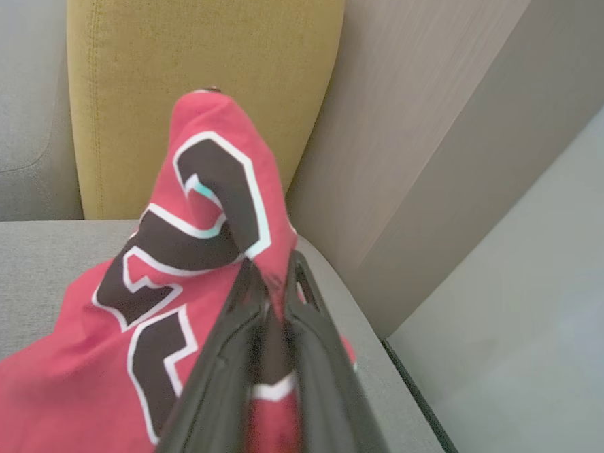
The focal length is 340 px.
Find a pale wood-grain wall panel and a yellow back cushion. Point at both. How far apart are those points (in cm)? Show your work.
Pale wood-grain wall panel: pixel (413, 98), depth ≈ 35.7 cm
Yellow back cushion: pixel (201, 32), depth ≈ 33.2 cm
Gap in the image plane ≈ 22.9 cm
Depth gap = 35.7 − 33.2 = 2.5 cm
Straight-line distance = √(gap in the image plane² + depth gap²) = √(22.9² + 2.5²) = 23.0 cm
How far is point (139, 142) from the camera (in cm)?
39.2
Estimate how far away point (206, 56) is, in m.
0.347
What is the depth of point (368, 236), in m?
0.427
